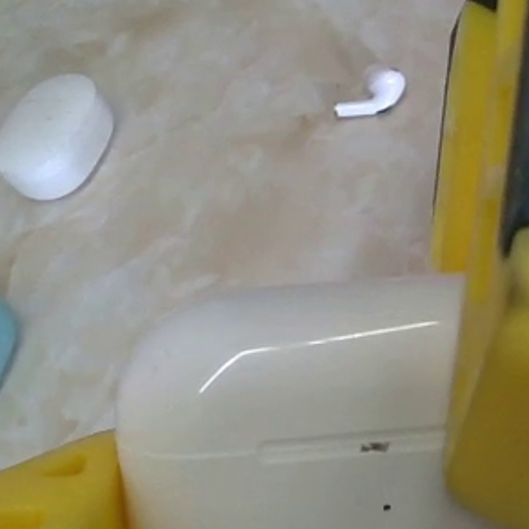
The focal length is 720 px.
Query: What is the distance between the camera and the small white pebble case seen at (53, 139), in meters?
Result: 0.303 m
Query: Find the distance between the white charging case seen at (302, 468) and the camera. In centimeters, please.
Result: 7.5 cm
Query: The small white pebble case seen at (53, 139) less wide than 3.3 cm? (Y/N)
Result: N
